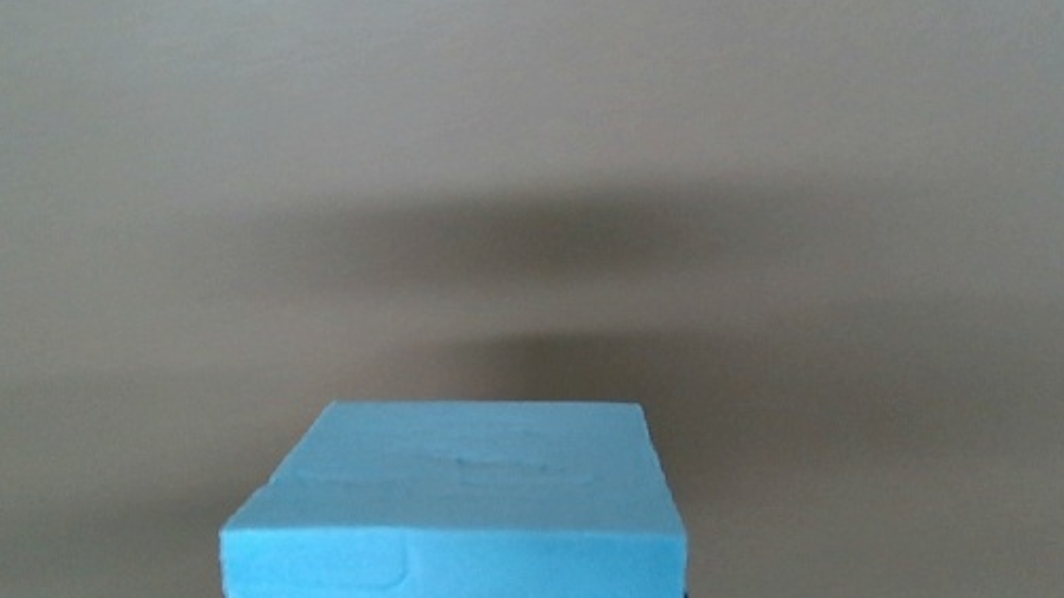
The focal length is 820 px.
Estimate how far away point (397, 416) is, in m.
0.156
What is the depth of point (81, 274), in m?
0.254
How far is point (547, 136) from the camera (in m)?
0.259
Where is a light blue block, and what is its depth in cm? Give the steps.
Location: (456, 571)
Endpoints: (225, 587), (683, 587)
Span in pixels = 683 - 225 = 458 px
True span ≈ 6.1 cm
Depth = focal length · true span / span in pixels = 820 · 6.1 / 458 = 10.9 cm
